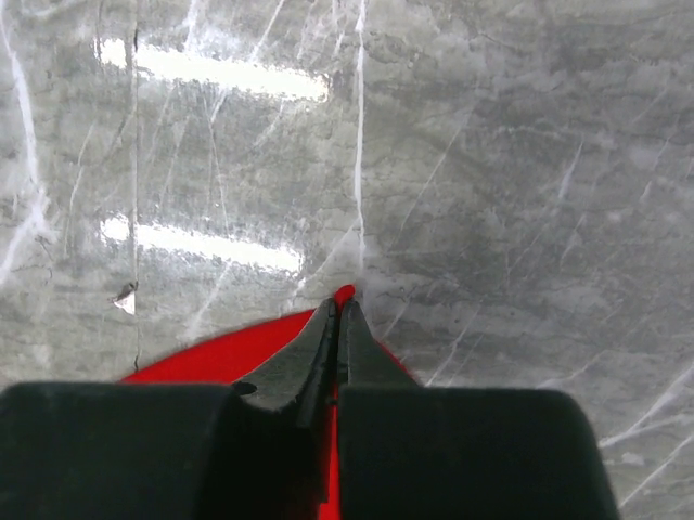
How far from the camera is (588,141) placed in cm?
12.7

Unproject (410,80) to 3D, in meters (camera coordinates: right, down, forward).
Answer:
(0.016, -0.052, 0.125)

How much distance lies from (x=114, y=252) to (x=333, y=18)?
10.8 cm

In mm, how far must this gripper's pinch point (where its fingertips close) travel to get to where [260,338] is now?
33

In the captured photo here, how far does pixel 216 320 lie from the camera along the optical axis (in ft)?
0.515

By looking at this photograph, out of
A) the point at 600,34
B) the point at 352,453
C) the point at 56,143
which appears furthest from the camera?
the point at 56,143

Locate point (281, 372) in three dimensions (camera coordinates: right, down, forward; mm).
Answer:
(-15, 23, 85)

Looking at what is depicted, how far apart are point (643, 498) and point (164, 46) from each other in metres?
0.241

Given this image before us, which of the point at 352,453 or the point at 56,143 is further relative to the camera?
the point at 56,143

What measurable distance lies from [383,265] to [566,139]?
0.225ft

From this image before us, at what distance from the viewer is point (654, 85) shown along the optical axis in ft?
0.395

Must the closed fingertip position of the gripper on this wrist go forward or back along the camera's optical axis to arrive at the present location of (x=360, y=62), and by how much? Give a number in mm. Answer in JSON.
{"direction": "back", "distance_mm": 25}

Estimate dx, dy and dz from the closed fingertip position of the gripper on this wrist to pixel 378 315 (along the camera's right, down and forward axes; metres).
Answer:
(0.014, 0.002, 0.002)

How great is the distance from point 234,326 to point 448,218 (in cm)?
8.6

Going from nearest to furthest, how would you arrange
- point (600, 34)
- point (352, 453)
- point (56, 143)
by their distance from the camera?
1. point (352, 453)
2. point (600, 34)
3. point (56, 143)

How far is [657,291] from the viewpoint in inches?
5.54

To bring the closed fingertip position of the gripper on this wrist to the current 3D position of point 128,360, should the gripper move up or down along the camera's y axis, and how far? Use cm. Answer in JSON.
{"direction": "down", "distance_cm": 2.2}

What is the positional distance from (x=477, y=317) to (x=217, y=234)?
0.094m

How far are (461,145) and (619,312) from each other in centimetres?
8.0

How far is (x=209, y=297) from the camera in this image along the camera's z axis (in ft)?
0.505

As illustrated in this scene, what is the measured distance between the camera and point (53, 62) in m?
0.130

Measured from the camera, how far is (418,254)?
143mm

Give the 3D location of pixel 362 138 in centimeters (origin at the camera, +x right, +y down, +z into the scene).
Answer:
(0.2, -3.7, 13.1)

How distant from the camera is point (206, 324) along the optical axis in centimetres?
15.8

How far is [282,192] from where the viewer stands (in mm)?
139

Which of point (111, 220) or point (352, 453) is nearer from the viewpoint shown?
point (352, 453)

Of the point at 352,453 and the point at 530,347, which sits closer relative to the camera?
the point at 352,453
